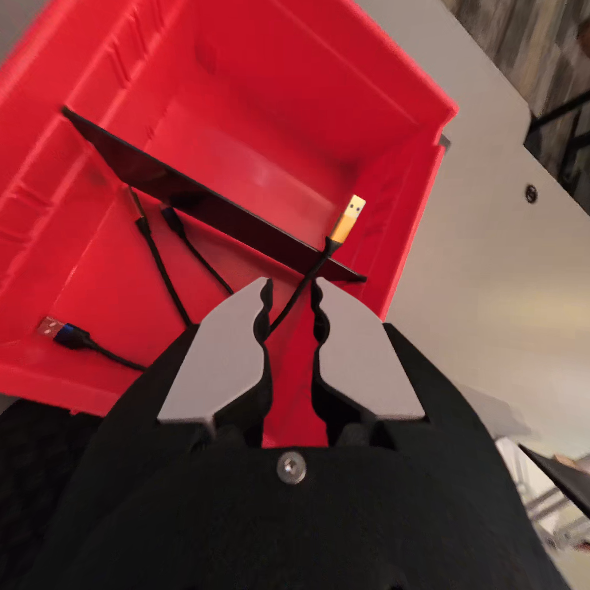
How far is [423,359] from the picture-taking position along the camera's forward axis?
8.0cm

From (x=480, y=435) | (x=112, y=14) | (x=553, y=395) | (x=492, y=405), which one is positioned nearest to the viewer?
(x=480, y=435)

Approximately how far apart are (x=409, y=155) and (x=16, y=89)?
9.27 inches

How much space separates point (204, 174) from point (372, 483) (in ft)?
0.796

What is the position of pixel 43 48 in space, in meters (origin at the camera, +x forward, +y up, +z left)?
(0.105, 0.105, 0.107)

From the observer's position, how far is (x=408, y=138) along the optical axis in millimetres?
212

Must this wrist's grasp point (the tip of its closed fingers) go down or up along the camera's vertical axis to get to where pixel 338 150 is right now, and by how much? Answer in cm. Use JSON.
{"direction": "up", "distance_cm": 14.0}

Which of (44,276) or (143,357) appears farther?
(143,357)

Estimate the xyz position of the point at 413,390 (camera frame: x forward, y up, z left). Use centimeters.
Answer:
(7.0, -2.7, -3.4)

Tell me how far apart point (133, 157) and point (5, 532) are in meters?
0.249

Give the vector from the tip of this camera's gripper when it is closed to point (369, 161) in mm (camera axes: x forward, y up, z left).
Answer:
(104, 128, -77)

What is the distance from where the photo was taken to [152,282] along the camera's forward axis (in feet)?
0.671

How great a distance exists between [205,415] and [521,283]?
53.0 centimetres

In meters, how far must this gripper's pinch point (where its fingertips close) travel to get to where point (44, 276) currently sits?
0.164

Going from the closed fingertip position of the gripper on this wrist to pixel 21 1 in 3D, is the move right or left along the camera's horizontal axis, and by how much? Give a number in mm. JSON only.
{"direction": "left", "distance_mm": 197}

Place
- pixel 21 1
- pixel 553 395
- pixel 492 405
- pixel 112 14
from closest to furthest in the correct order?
pixel 112 14 → pixel 21 1 → pixel 492 405 → pixel 553 395

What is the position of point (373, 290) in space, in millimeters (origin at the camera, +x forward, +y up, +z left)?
(172, 3, -54)

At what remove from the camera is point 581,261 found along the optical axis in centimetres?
47.4

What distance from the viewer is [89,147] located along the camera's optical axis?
151 mm

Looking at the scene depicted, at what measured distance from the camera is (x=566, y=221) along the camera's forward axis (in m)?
0.461

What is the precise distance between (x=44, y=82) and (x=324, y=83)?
0.177m

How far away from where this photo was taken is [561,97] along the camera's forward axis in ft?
5.335

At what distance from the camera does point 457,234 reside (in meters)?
0.329

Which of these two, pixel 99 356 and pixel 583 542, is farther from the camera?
pixel 583 542

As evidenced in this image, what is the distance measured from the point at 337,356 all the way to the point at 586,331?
679 mm

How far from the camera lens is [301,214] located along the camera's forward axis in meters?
0.249

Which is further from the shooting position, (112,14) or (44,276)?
(44,276)
